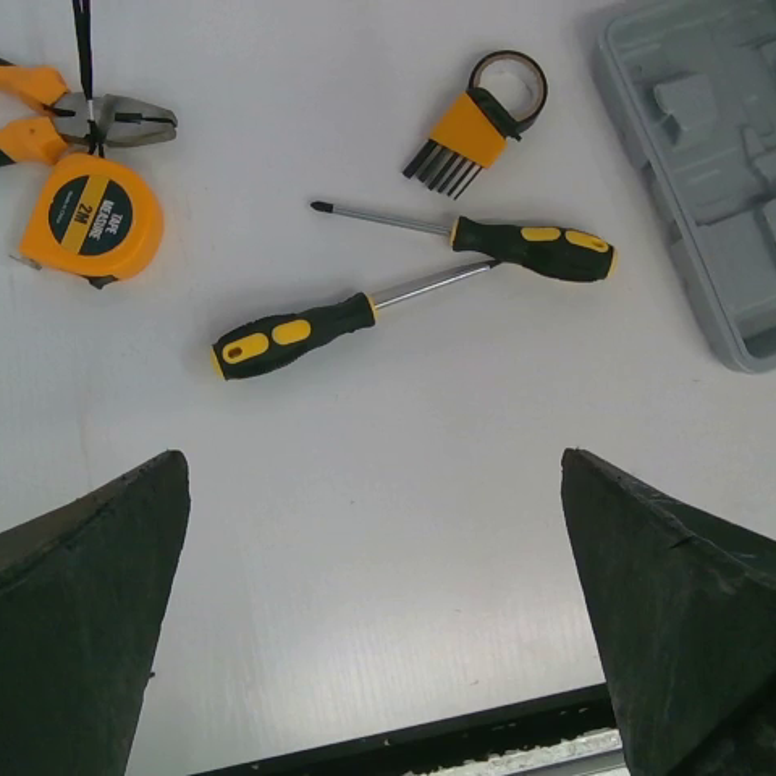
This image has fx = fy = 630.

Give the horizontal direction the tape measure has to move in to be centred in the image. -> right
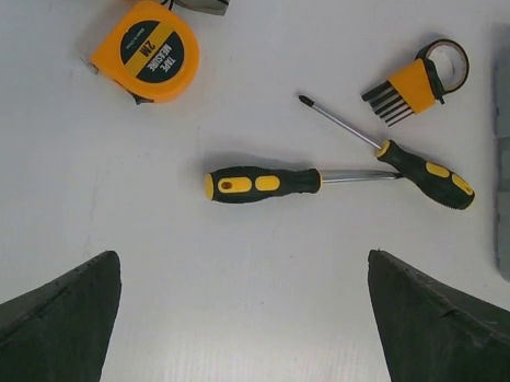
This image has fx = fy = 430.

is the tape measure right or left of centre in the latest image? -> left
